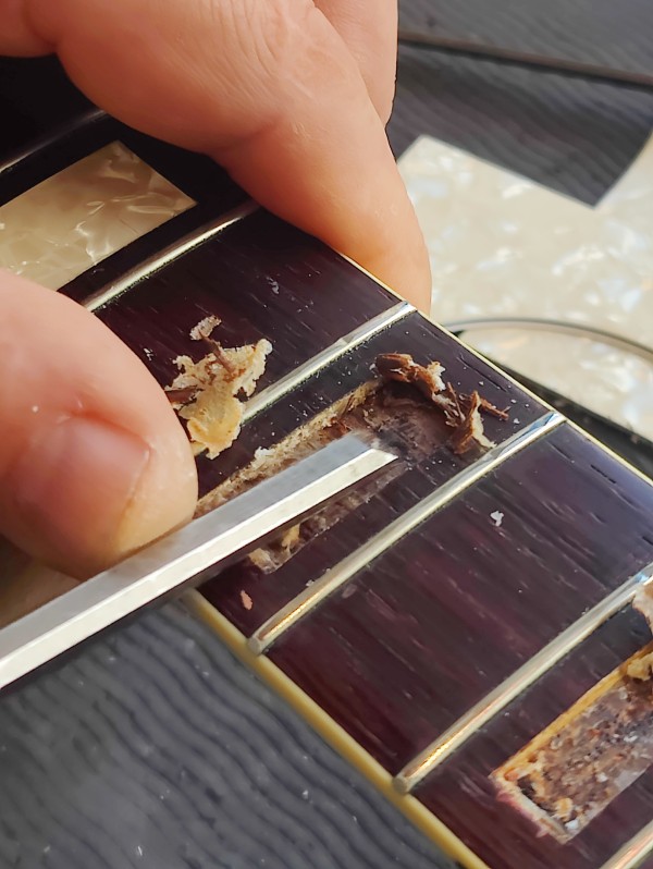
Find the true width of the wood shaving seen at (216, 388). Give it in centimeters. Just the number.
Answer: 1.0
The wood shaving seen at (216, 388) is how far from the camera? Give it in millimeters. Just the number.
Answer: 196
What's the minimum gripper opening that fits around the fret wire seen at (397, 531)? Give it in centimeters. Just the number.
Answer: 0.2
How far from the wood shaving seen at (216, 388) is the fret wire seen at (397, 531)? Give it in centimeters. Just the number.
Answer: 3.2
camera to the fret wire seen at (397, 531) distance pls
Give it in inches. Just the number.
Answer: 7.4
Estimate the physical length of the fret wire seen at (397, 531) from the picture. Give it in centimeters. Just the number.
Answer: 5.0
